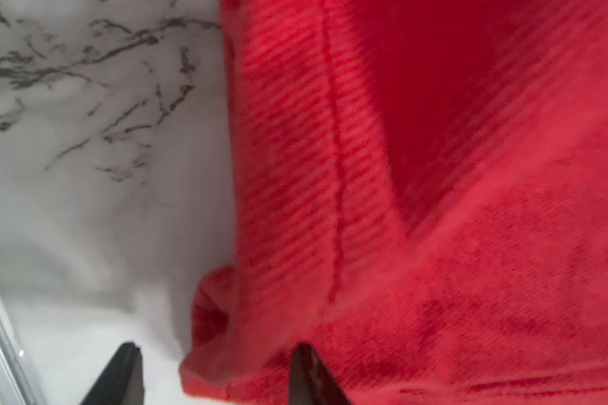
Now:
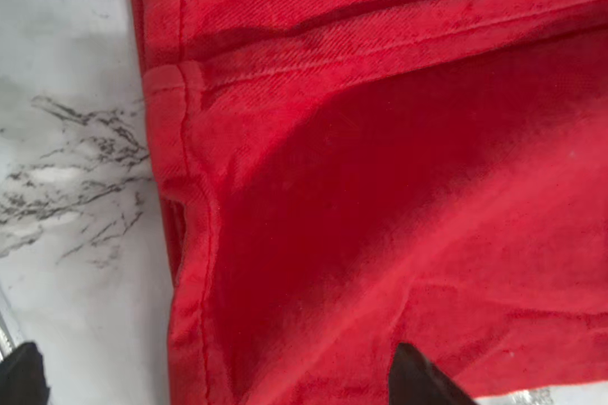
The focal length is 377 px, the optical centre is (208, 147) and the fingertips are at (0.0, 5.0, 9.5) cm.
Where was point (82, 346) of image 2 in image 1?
[87, 308]
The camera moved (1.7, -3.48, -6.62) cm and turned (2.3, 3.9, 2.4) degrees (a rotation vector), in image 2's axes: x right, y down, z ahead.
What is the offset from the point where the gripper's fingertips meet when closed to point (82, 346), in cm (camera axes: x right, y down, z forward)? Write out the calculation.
In image 1: (87, 308)
Lens distortion: small
With the camera's turn undone = (87, 308) rotated by (-2.3, -3.9, -2.4) degrees = (63, 336)
Disparity in x = 63 - 82 = -19 px
Pixels from centre = 63 - 208 = -145 px
Depth = (focal length × move right - pixels from centre × move ahead) / disparity = (377 × 1.7 - (-145) × (-6.62)) / (-19) = (640.9 - 959.9) / (-19) = -319 / (-19) = 16.8 cm
Right of the camera ≈ -5.6 cm
Down from the camera ≈ 8.3 cm
Offset = (right, down, depth) - fingertips = (-5.6, 8.3, 16.8) - (0.0, 5.0, 9.5) = (-5.6, 3.3, 7.3) cm
Would closing now pinch that exact spot? no
